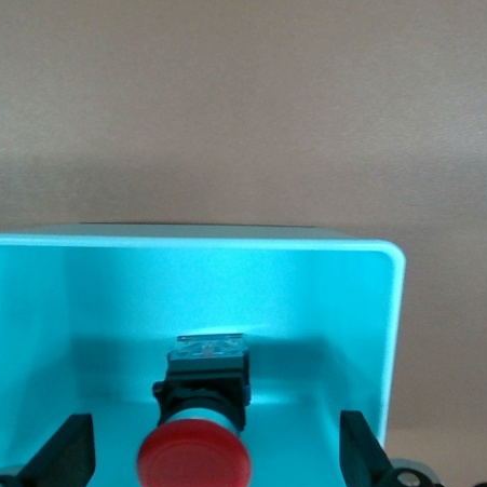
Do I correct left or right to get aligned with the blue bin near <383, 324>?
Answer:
Should be right.
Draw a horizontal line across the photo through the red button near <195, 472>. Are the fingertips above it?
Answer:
Yes.
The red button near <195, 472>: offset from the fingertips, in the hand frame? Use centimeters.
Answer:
Shift 0.6 centimetres to the left, 0.5 centimetres down and 2.6 centimetres back.
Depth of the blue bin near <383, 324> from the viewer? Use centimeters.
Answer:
It's roughly 14.1 centimetres from the lens.
